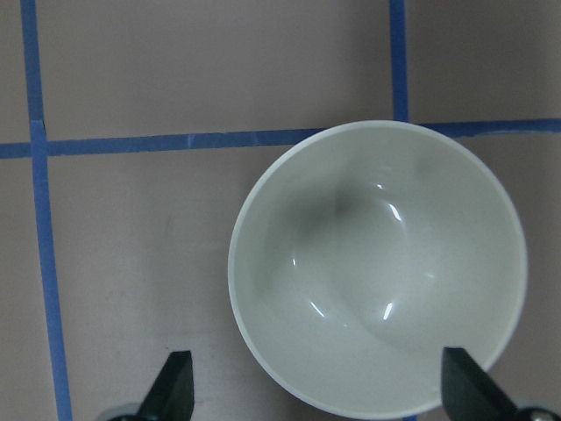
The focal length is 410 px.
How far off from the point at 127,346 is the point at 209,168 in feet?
0.43

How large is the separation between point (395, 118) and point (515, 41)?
9.1cm

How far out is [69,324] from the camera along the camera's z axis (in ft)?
0.89

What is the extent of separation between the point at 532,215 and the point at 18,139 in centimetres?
34.0

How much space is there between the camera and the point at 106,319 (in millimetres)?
273

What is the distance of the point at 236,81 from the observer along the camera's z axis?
25.9cm

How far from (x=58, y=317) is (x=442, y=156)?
0.858 ft

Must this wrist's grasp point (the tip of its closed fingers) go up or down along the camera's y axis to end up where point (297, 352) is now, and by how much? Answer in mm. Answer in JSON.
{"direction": "down", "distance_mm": 23}

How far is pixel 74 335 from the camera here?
0.27 metres

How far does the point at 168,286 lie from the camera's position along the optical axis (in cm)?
27.2

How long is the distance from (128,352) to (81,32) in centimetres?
21.0

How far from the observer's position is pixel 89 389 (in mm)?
277

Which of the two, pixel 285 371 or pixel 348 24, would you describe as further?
pixel 348 24

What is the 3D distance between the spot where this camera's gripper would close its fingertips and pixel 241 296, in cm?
6.4

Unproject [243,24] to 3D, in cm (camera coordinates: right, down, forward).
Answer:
(-2.5, -11.8, 25.6)

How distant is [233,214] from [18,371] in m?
0.18

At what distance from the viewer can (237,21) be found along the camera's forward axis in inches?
10.08

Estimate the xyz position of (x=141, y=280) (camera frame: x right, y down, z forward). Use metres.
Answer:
(-0.094, 0.045, 0.271)

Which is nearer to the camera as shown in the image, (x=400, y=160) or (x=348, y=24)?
(x=400, y=160)

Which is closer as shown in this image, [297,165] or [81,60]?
[297,165]

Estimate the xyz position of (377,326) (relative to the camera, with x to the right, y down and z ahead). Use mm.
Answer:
(62, 76, 269)

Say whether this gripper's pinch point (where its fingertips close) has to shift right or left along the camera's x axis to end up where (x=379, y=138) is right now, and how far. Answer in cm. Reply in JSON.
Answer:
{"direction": "right", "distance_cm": 3.8}

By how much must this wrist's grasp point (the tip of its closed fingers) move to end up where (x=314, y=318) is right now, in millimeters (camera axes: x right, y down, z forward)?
(8, 12, 105)

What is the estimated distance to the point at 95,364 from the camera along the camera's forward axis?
275 mm

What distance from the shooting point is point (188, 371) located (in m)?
0.14
